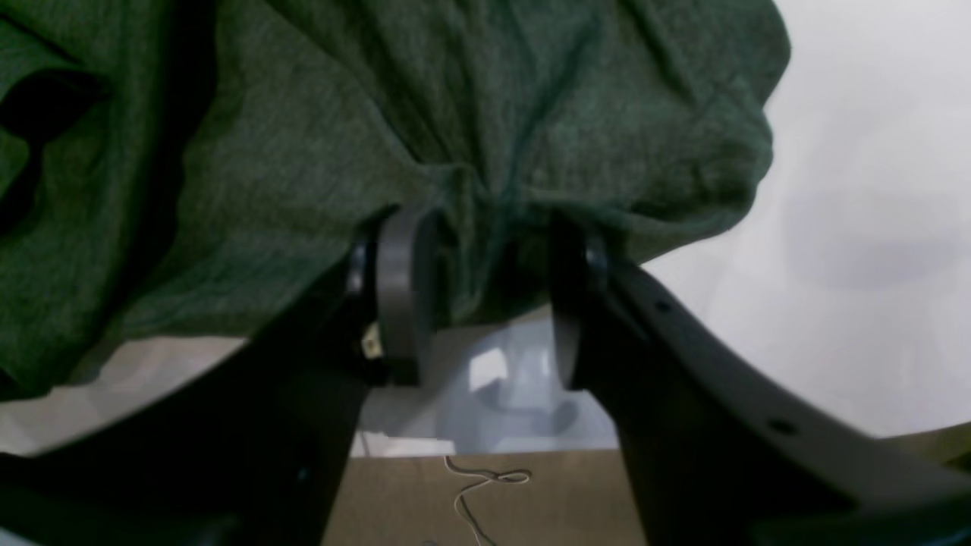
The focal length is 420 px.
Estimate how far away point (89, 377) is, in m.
0.15
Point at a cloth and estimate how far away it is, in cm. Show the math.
Location: (294, 112)
Endpoints: (32, 199), (752, 199)
Size in pixels = 752 - 32 = 720 px
Physical size ~ 21.2 cm
Depth = focal length * physical size / size in pixels = 420 * 21.2 / 720 = 12.4 cm
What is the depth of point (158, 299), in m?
0.13
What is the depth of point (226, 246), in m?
0.13
